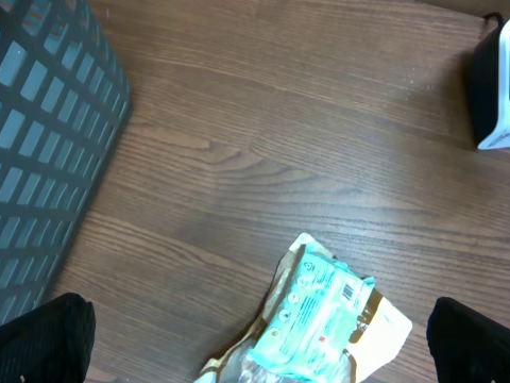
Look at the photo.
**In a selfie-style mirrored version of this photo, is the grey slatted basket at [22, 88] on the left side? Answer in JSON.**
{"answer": "no"}

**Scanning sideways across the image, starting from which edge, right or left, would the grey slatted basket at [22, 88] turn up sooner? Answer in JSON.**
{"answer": "left"}

